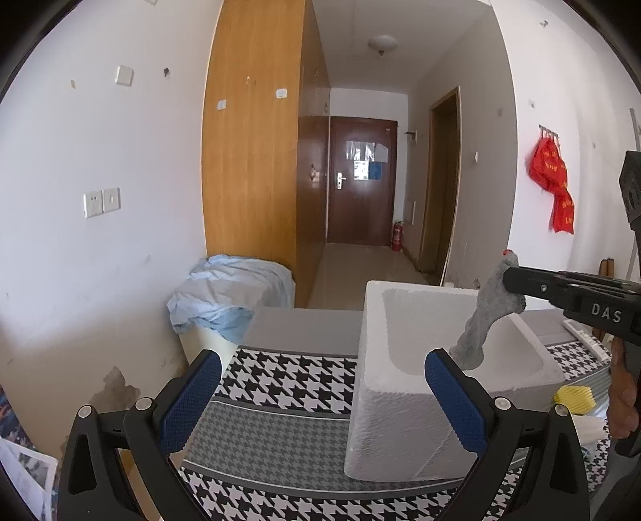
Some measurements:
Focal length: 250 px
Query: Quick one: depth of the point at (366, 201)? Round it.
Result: The point at (366, 201) sits about 365 centimeters away.
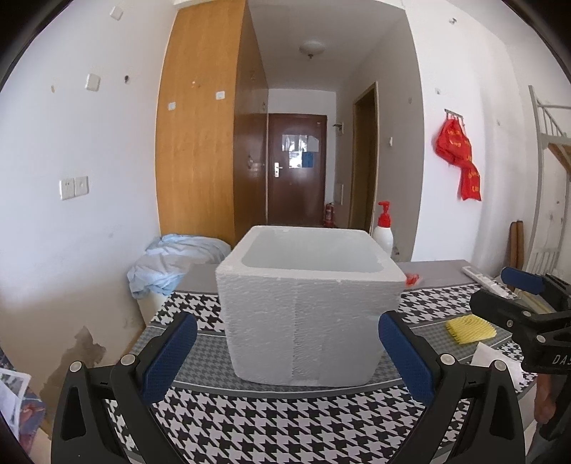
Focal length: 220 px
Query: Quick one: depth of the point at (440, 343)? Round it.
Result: The point at (440, 343) sits about 29 centimeters away.
